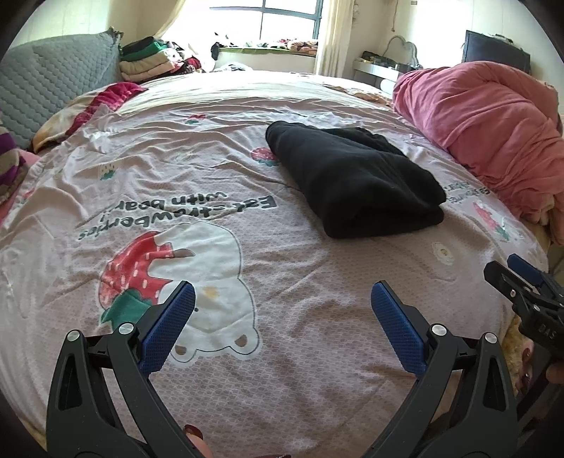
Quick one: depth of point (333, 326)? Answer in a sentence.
Point (333, 326) lies at roughly 15.4 cm from the camera.
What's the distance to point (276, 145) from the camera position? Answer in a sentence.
The camera's distance to point (276, 145) comes out to 32.7 cm.
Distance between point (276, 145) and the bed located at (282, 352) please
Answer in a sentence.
Taking depth into account, point (276, 145) and the bed located at (282, 352) are 28.9 cm apart.
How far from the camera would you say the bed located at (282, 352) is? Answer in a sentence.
The depth of the bed located at (282, 352) is 13.6 cm.
